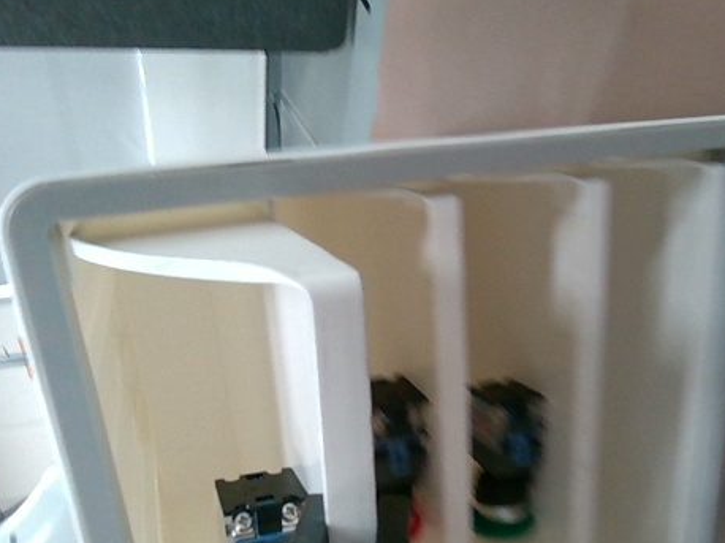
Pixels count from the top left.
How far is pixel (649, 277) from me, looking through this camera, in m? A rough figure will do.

Roughly 0.30 m.

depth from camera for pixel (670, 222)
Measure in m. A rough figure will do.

Somewhere near 0.28 m.

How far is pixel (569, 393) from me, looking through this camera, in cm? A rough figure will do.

The depth is 28 cm.

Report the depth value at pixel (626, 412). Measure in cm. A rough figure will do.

It's roughly 33 cm from the lens.

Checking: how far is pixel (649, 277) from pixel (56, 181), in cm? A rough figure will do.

I get 26 cm.

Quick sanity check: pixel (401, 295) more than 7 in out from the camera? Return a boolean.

True

